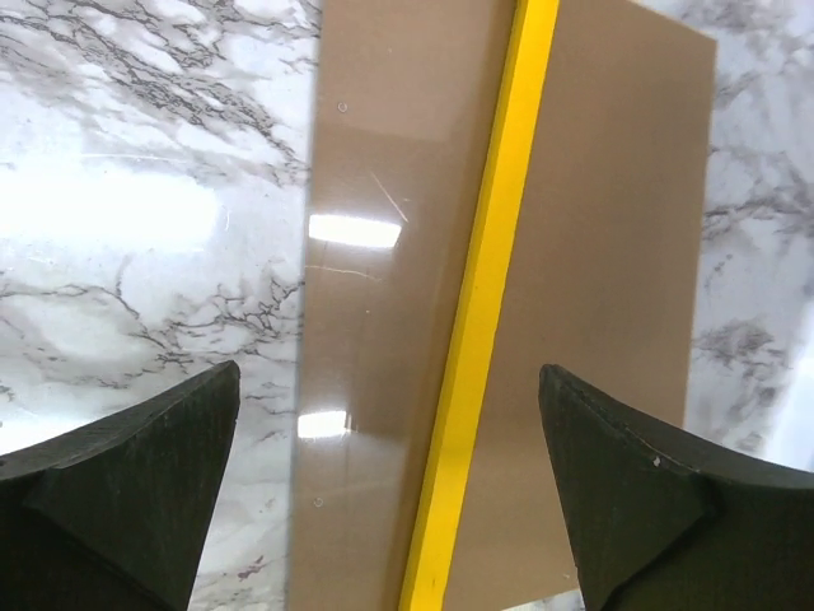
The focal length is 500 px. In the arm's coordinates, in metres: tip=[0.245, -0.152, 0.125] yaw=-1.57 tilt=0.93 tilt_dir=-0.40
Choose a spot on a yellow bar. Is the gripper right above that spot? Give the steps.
Yellow bar: pixel (422, 591)
Spot straight below the gripper: (292, 341)
Offset right in the image ≈ 0.062 m
Offset up in the image ≈ -0.135 m
Image right, in the arm's axes = (cos(yaw), sin(yaw)) = (cos(-1.57), sin(-1.57)) = (0.001, -1.000)
Image up, in the arm's axes = (-sin(yaw), cos(yaw)) = (1.000, 0.001)
Move = offset right * image right + offset up * image up = 0.062 * (0.001, -1.000) + (-0.135) * (1.000, 0.001) = (-0.135, -0.062) m
New position = tip + move = (0.245, -0.152) + (-0.135, -0.062) = (0.110, -0.214) m
Distance to move = sqrt((-0.135)^2 + (-0.062)^2) = 0.149 m
Lined up (within 0.02 m)? 0.149 >= 0.02, so no
